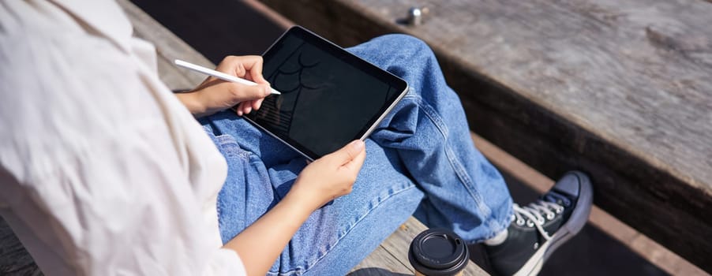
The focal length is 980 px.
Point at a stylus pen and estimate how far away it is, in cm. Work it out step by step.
Pixel: (218, 74)
Edges: (175, 61), (281, 93)
Size in pixels = sqrt((281 - 175)^2 + (93 - 61)^2) = 111 px
True size: about 15.6 cm
Distance = focal length * true size / size in pixels = 980 * 15.6 / 111 = 137.7 cm
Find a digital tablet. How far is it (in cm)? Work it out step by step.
Pixel: (323, 94)
Edges: (263, 75), (395, 103)
Size in pixels = sqrt((395 - 263)^2 + (103 - 75)^2) = 135 px
True size: about 20.2 cm
Distance = focal length * true size / size in pixels = 980 * 20.2 / 135 = 146.6 cm
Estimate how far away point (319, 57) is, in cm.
150.7
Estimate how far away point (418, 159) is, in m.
1.461
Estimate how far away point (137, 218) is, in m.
1.061
